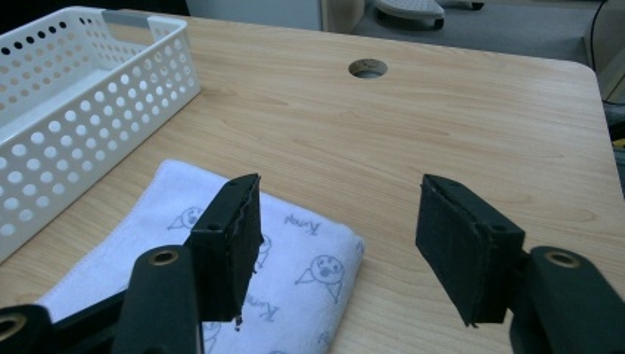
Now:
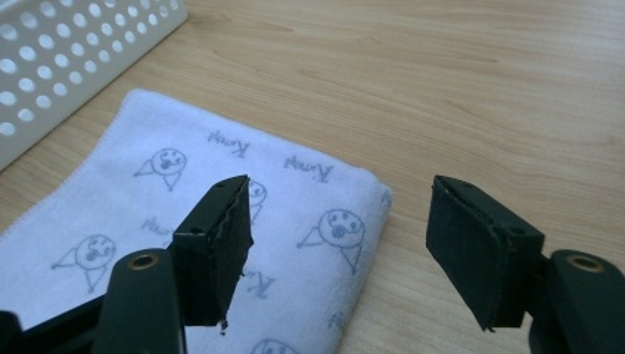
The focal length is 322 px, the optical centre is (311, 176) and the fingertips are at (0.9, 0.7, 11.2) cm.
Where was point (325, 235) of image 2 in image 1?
[315, 274]
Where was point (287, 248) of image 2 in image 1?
[288, 284]
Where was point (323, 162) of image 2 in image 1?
[313, 220]
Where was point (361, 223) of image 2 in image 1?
[341, 265]
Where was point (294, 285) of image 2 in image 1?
[293, 312]
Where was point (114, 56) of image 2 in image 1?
[142, 126]
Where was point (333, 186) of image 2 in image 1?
[321, 238]
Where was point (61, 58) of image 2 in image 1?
[103, 130]
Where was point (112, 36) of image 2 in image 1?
[143, 110]
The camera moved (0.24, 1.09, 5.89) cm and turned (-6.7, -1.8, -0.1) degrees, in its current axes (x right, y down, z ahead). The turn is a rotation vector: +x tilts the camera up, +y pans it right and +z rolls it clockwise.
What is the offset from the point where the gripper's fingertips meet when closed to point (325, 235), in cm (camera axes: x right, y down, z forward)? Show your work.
Match in image 1: (315, 274)
Lens distortion: small
Without the rotation = (315, 274) rotated by (6.7, 1.8, 0.1) degrees = (325, 234)
Shift in y = 234 - 235 = -1 px, too small to triangulate
Depth ~ 14.2 cm
Right of the camera = (x - centre x) * depth / focal length = (325 - 311) * 14.2 / 322 = 0.6 cm
Down from the camera = (y - centre y) * depth / focal length = (235 - 176) * 14.2 / 322 = 2.6 cm
From the fingertips = (right, down, depth) - fingertips = (0.6, 2.6, 14.2) - (0.9, 0.7, 11.2) = (-0.3, 1.9, 3.0) cm
Between the fingers? no
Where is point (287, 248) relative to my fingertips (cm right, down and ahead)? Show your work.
Match in image 1: (288, 284)
Lens distortion: small, but the point shifts too little to triangulate reliably
Depth ~ 14.1 cm
Right of the camera = (x - centre x) * depth / focal length = (287 - 311) * 14.1 / 322 = -1.1 cm
Down from the camera = (y - centre y) * depth / focal length = (248 - 176) * 14.1 / 322 = 3.2 cm
From the fingertips = (right, down, depth) - fingertips = (-1.1, 3.2, 14.1) - (0.9, 0.7, 11.2) = (-2.0, 2.5, 2.9) cm
Between the fingers? no
